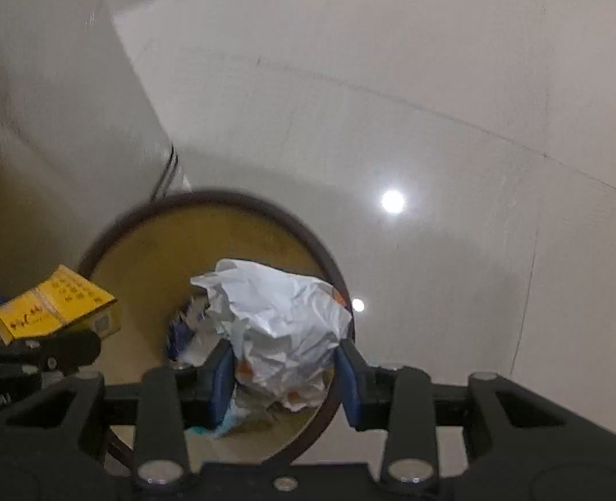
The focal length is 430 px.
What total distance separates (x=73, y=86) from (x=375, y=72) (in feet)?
1.792

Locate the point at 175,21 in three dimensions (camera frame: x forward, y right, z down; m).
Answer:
(0.791, -0.282, -0.493)

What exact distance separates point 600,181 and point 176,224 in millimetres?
746

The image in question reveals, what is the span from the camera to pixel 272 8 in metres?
0.797

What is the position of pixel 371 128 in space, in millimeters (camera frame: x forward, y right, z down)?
(695, 109, -206)

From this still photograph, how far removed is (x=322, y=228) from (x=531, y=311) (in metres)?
0.354

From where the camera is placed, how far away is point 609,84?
749 millimetres

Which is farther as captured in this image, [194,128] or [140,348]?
[194,128]

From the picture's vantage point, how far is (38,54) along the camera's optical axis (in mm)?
292

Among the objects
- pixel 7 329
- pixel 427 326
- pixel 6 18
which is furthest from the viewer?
pixel 427 326

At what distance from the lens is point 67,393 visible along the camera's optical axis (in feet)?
0.270

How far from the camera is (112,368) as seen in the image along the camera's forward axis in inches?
15.45

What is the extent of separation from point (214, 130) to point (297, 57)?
220 mm

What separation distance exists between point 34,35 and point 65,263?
0.900 ft

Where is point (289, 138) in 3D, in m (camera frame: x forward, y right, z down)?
(0.689, -0.029, -0.186)

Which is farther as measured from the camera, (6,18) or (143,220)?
(143,220)

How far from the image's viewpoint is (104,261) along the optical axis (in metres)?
0.358

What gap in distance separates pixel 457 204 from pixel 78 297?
0.577 meters

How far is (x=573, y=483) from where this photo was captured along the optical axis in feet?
0.158

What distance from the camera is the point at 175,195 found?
35.6cm

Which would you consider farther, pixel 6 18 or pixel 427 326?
pixel 427 326

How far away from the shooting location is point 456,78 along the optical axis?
0.735 metres

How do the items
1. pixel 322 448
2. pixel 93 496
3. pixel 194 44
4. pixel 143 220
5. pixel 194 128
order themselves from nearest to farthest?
pixel 93 496
pixel 143 220
pixel 322 448
pixel 194 128
pixel 194 44
